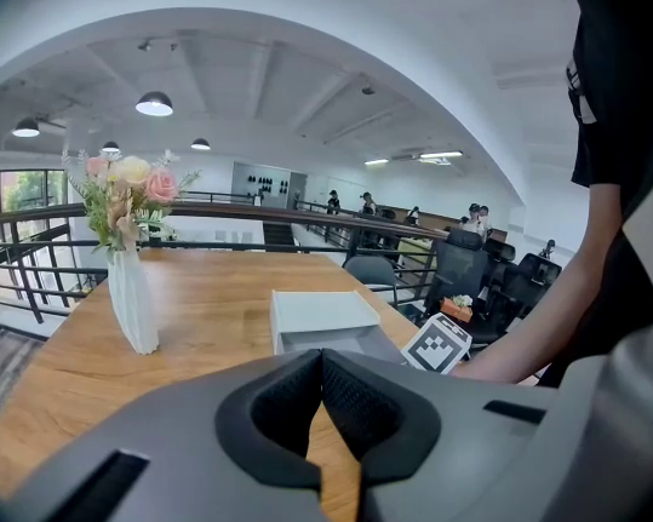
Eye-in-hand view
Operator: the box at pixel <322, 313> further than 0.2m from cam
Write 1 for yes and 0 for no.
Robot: 1
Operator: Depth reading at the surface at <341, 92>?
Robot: 3.20m.
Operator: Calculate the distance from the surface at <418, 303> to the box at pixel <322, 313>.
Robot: 1.94m.
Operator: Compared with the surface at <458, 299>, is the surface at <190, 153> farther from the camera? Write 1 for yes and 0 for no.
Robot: 1
